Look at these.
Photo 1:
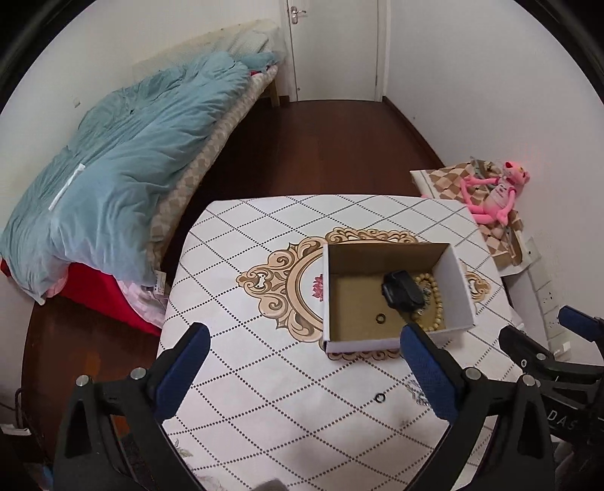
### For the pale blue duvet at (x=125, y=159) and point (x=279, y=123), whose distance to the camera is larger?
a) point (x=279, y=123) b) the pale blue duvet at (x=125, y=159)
a)

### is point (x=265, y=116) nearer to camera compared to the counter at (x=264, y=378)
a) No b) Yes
a)

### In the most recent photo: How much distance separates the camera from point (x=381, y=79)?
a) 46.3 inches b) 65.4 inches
b)

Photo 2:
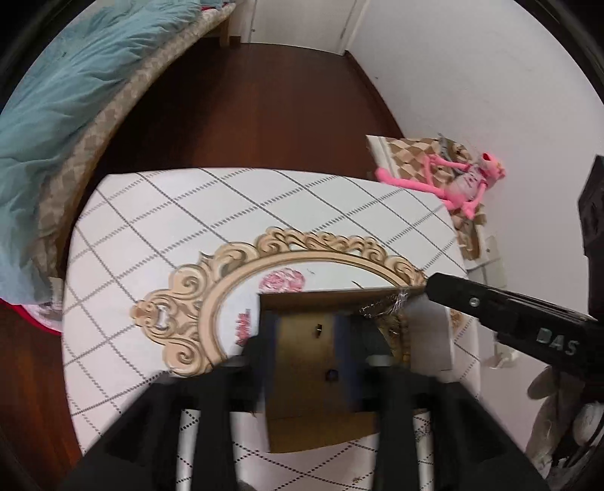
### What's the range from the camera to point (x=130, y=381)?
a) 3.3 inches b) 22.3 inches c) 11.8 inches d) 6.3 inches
d)

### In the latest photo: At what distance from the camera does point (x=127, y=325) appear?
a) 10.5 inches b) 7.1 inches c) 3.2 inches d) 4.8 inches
b)

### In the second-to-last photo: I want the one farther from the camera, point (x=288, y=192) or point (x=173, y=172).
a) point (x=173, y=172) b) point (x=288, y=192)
b)

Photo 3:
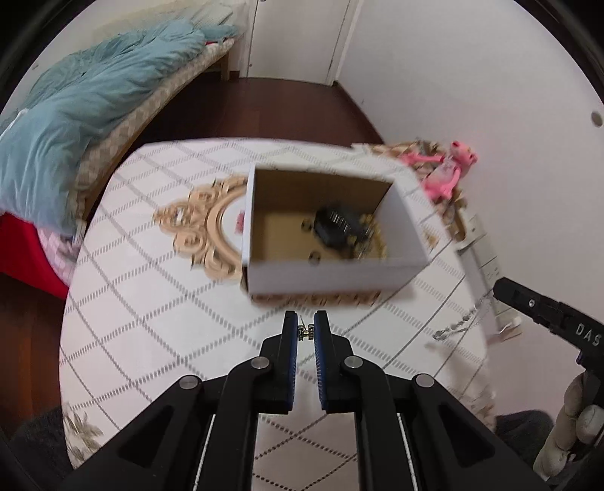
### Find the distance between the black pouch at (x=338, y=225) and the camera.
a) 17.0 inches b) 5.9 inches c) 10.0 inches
c)

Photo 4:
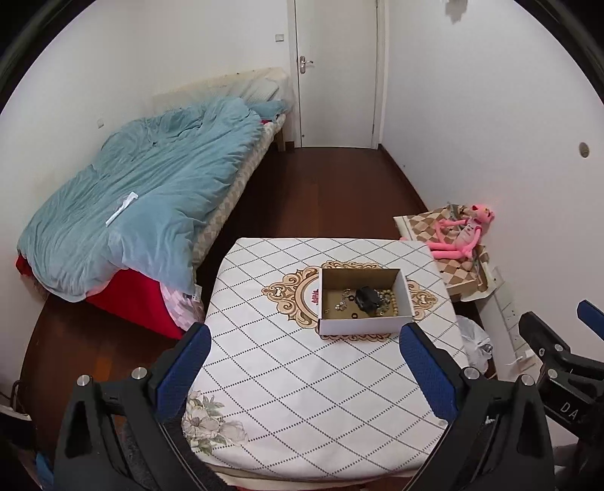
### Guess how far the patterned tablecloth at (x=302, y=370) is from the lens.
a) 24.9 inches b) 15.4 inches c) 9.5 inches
b)

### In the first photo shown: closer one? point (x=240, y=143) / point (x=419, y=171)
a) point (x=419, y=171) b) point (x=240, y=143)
a)

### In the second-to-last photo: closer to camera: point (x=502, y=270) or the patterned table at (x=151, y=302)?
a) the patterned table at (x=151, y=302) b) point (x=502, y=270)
a)

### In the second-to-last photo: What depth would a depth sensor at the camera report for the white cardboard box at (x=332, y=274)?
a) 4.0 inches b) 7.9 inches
b)

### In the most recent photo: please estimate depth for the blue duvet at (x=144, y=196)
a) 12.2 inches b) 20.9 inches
b)

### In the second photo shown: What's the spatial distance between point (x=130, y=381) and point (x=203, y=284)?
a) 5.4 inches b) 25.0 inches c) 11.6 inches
a)

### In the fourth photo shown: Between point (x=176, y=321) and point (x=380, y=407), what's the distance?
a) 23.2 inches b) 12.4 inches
a)

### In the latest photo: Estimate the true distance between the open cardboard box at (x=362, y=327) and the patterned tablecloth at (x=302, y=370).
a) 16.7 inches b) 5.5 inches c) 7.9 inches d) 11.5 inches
b)

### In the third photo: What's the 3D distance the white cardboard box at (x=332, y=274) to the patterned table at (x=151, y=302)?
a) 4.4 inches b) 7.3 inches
b)

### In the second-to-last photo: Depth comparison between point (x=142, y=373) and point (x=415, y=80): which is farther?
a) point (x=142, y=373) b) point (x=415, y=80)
b)

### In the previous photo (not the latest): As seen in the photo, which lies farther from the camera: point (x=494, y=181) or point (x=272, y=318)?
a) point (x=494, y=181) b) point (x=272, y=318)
a)

